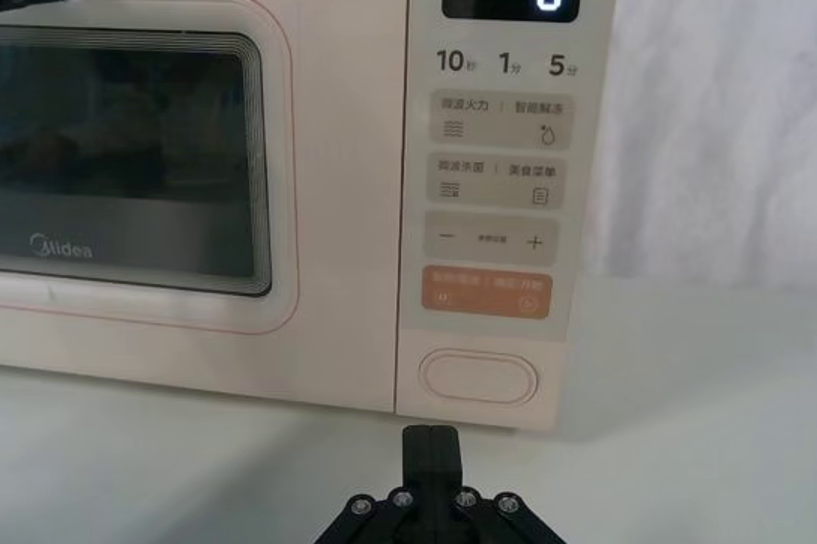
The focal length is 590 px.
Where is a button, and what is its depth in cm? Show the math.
Position in the image: (455, 374)
Edges: (419, 370), (537, 383)
Apparent span = √((537 − 419)² + (383 − 370)²) = 119 px
Real span ≈ 5.7 cm
Distance = focal length × real span / apparent span = 590 × 5.7 / 119 = 28.3 cm
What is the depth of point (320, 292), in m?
0.28
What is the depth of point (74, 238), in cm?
30.2
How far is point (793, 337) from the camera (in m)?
0.42
